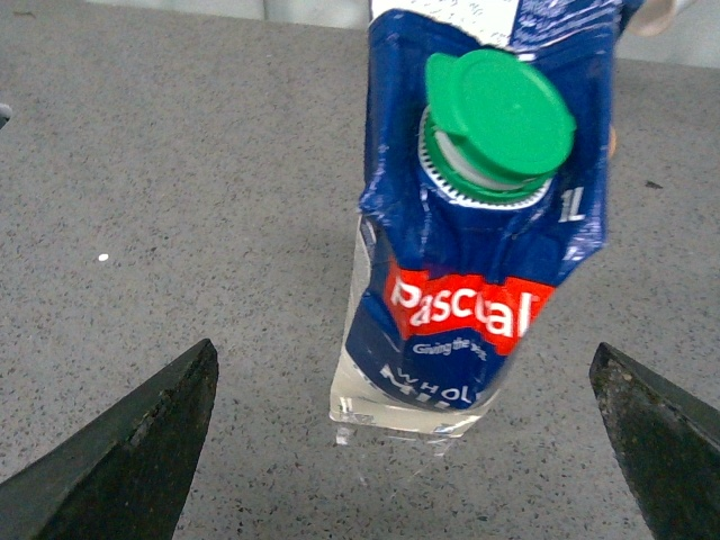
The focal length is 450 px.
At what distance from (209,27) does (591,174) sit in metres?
0.492

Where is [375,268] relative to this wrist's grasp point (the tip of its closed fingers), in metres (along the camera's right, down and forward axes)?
(-0.007, -0.021, 0.009)

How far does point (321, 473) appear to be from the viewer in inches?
9.14

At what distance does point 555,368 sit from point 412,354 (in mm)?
192

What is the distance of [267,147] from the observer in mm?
368

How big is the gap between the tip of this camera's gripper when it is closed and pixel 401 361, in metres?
0.016

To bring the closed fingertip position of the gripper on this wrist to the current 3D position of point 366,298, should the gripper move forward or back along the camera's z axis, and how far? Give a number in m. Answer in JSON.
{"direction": "forward", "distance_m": 0.021}

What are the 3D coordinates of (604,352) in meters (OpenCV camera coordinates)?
(0.055, 0.017, 0.100)

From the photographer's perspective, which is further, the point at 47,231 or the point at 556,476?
the point at 47,231

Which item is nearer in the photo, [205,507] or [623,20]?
[623,20]

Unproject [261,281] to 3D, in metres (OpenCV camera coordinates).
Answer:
(-0.065, 0.003, 0.296)

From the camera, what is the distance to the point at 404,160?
0.094 meters

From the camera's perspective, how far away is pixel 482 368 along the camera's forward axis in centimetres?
11.3

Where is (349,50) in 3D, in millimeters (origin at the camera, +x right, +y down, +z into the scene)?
(-11, -231, 453)

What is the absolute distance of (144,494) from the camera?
7.3 centimetres

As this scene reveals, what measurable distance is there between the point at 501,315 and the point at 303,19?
48.2 centimetres

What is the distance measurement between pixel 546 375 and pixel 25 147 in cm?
42.5

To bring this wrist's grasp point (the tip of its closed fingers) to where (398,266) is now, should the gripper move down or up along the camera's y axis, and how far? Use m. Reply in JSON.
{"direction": "up", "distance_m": 0.021}

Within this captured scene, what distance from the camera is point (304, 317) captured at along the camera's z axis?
0.926ft

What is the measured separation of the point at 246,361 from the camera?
265mm

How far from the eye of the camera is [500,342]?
0.106m

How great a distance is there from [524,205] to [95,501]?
0.302 ft

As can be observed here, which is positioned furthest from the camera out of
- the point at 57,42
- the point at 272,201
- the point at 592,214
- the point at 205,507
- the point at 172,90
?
the point at 57,42

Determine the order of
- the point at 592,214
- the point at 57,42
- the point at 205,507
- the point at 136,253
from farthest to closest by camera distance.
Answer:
1. the point at 57,42
2. the point at 136,253
3. the point at 205,507
4. the point at 592,214

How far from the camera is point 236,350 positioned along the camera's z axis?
269 mm

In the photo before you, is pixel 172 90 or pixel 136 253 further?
pixel 172 90

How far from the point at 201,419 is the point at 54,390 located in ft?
0.707
